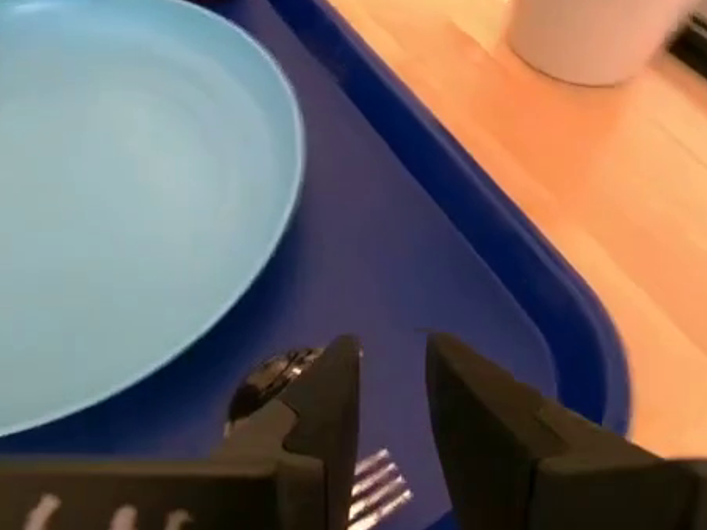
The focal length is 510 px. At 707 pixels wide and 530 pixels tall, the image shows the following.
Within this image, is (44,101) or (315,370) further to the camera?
(44,101)

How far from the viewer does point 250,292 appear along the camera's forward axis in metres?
0.228

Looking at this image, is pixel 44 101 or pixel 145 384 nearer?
pixel 145 384

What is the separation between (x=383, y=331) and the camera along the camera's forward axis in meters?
0.222

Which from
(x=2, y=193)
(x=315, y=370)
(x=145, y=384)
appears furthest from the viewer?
(x=2, y=193)

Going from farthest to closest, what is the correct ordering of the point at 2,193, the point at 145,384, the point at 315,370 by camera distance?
the point at 2,193 > the point at 145,384 > the point at 315,370

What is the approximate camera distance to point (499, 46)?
0.336 metres

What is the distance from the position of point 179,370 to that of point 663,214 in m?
0.253

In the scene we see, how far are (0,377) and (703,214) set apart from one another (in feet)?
1.112

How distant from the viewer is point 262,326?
0.220m

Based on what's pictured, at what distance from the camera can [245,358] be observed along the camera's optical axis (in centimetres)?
21.2

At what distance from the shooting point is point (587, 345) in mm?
208

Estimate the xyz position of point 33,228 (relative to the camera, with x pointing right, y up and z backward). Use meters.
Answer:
(-0.153, 0.018, -0.235)

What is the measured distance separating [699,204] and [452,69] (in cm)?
16.0

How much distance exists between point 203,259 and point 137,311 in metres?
0.036

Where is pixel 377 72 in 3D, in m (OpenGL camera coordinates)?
(0.013, 0.106, -0.278)

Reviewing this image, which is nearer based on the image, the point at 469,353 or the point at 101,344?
the point at 469,353

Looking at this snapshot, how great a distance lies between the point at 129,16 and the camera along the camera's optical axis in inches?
11.13

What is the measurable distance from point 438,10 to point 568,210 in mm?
182

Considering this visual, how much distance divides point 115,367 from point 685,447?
0.228 meters

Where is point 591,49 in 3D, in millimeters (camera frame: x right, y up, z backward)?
(140, 127, -299)

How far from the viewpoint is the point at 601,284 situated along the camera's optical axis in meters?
0.242

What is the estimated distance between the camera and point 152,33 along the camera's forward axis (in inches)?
11.27
